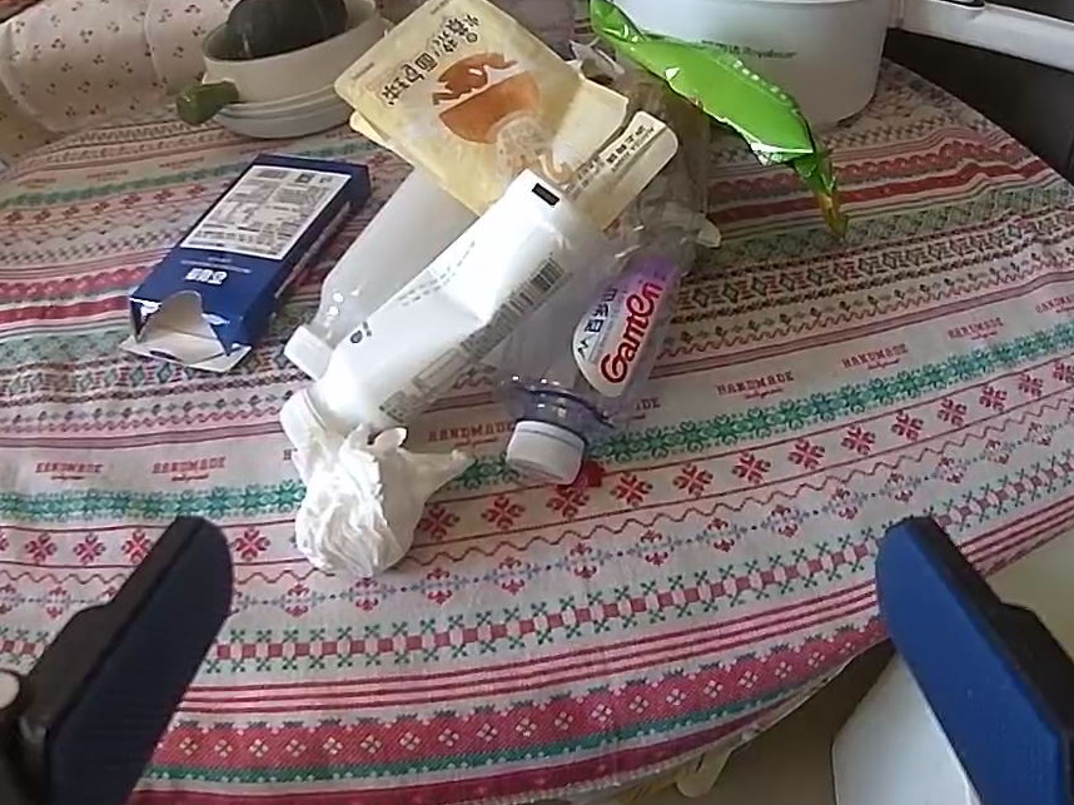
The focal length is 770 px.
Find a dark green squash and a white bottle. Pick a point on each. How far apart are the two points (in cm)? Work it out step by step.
Dark green squash: pixel (288, 14), depth: about 53.7 cm
White bottle: pixel (421, 218), depth: about 36.8 cm
Offset in the image plane: about 23.0 cm
Depth offset = 53.7 - 36.8 = 16.9 cm
Distance = sqrt(offset in the image plane^2 + depth offset^2) = sqrt(23.0^2 + 16.9^2) = 28.5 cm
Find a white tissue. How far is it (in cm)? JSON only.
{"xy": [366, 483], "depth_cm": 27.8}
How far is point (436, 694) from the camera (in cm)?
25.9
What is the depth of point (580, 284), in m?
0.332
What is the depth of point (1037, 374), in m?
0.358
